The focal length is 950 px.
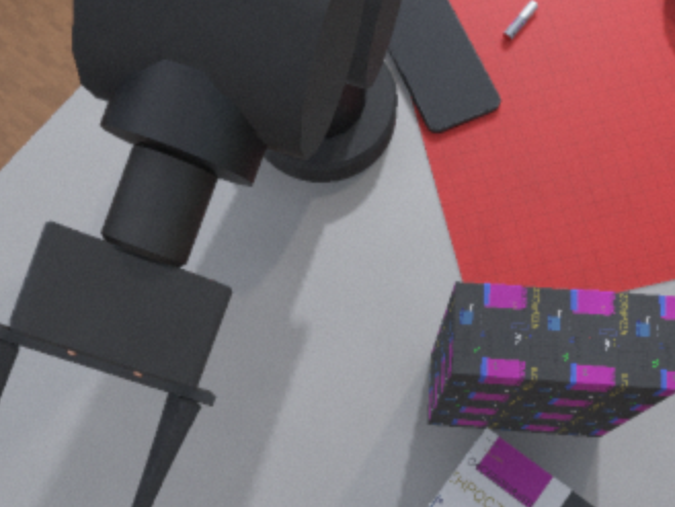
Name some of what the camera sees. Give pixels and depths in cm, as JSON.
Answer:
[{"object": "phone", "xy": [440, 60], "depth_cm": 91.5}, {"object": "box", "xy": [552, 358], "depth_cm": 61.7}]

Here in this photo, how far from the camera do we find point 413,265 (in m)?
0.858

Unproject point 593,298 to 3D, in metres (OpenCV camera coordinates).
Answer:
(0.168, 0.030, 0.630)

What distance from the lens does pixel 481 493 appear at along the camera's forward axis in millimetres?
780

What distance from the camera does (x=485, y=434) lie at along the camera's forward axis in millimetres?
797

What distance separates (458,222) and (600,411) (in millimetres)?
240

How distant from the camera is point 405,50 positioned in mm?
919

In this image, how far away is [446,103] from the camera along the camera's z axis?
2.951ft

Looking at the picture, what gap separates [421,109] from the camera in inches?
35.36

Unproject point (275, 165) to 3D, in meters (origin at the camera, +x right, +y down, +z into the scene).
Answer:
(-0.056, -0.080, 0.879)

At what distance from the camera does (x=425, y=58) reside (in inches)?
36.05

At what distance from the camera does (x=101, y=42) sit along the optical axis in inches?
17.55
